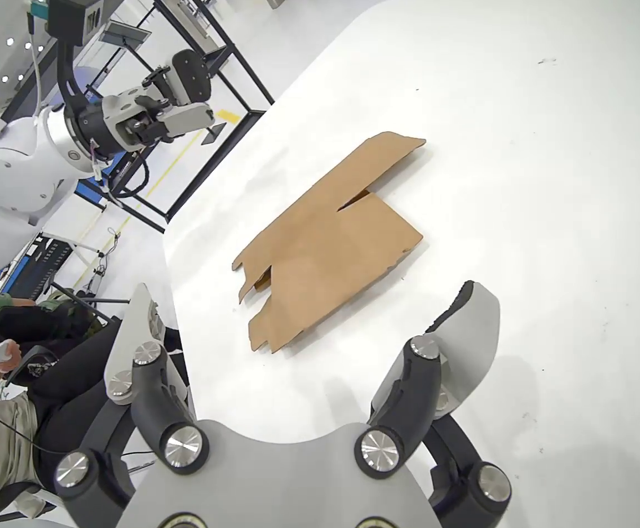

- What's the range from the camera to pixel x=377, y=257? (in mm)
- Approx. 206mm.
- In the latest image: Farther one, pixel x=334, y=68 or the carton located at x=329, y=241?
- Pixel x=334, y=68.
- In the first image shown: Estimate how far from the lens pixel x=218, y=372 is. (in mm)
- Approx. 256mm.
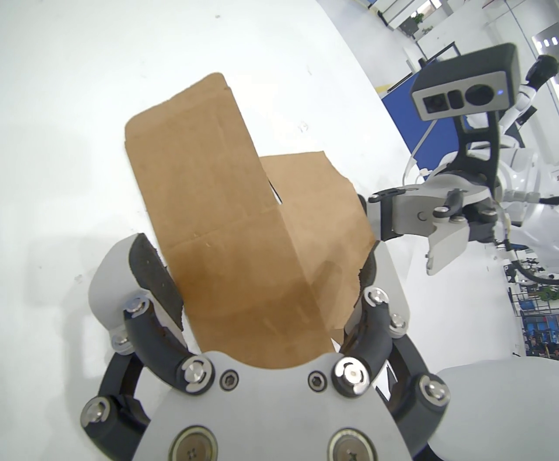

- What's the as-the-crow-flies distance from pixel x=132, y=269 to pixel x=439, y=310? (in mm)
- Approx. 2585mm.
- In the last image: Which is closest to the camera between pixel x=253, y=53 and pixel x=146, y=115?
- Pixel x=146, y=115.
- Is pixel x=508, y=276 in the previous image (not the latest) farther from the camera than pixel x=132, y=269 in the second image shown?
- Yes.
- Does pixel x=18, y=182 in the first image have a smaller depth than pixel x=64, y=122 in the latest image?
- No.
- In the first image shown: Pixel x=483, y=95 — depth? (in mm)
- Approx. 245mm.
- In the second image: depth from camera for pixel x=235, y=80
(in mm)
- Approx. 221mm.
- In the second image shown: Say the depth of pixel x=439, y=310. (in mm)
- Approx. 1929mm.
